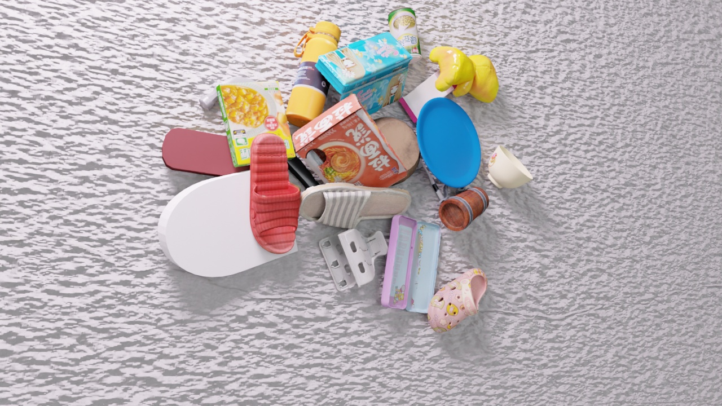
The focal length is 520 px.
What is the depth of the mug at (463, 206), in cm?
124.5
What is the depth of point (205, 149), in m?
1.02
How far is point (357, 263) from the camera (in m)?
1.08
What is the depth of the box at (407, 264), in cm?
120.0
